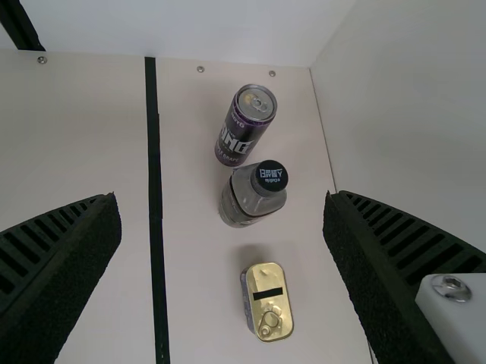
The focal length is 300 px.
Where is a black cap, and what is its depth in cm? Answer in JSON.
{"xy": [270, 174], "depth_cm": 33.0}
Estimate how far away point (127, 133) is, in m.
0.474
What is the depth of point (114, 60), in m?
0.508
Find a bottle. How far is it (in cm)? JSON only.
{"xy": [254, 193], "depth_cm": 34.2}
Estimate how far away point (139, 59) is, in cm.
52.0
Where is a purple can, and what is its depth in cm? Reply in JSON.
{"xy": [252, 111], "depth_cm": 36.8}
